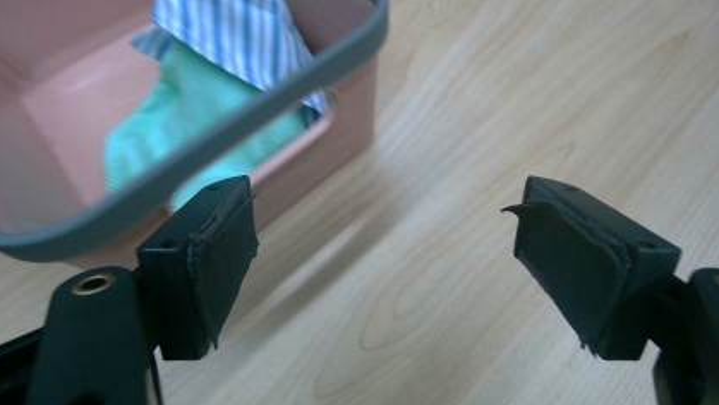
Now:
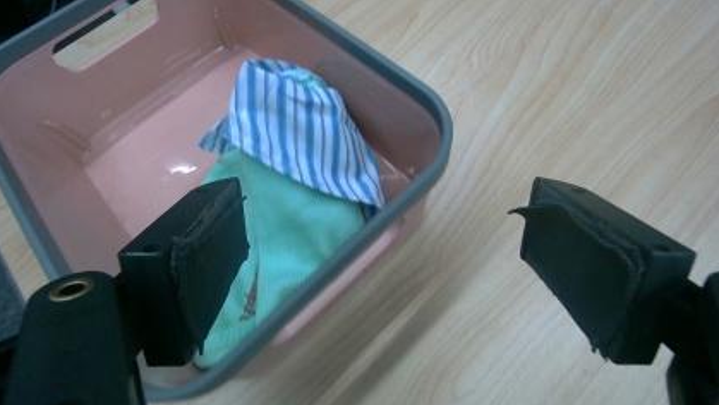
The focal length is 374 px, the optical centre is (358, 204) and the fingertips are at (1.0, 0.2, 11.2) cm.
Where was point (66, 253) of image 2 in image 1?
out of view
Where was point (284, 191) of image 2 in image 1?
[219, 89]
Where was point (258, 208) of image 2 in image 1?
[189, 109]
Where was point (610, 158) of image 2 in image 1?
[569, 89]
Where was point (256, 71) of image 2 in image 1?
out of view
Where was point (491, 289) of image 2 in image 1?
[441, 208]
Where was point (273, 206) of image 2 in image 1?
[206, 106]
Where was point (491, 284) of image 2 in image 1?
[442, 203]
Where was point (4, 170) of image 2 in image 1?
out of view
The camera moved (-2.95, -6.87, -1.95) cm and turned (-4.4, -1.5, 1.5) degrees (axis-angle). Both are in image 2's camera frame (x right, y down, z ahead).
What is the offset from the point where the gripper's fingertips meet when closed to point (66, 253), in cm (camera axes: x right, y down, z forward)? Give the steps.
In image 1: out of view, so can't triangulate
Estimated depth ≈ 19.0 cm
Right of the camera ≈ -15.1 cm
Down from the camera ≈ 2.5 cm
Offset = (right, down, depth) - fingertips = (-15.1, 2.5, 19.0) - (1.0, 0.2, 11.2) = (-16.1, 2.3, 7.8) cm
Is that point where the fingertips would close? no
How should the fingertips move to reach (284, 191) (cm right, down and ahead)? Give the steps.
In image 1: (219, 89)
Lens distortion: small
Corrected for the turn = (219, 89) rotated by (4.4, 1.5, -1.5) degrees = (223, 62)
Disparity in y = 62 - 191 = -129 px
Pixels from centre = 62 - 204 = -142 px
Depth = (focal length × move down - pixels from centre × move ahead) / disparity = (374 × (-6.87) - (-142) × (-1.95)) / (-129) = (-2569.38 - 276.9) / (-129) = -2846.28 / (-129) = 22.1 cm
Right of the camera = (x - centre x) × depth / focal length = (284 - 358) × 22.1 / 374 = -4.4 cm
Down from the camera = (y - centre y) × depth / focal length = (191 - 204) × 22.1 / 374 = -0.8 cm
Offset = (right, down, depth) - fingertips = (-4.4, -0.8, 22.1) - (1.0, 0.2, 11.2) = (-5.4, -1.0, 10.9) cm
Is that point where the fingertips would close? no
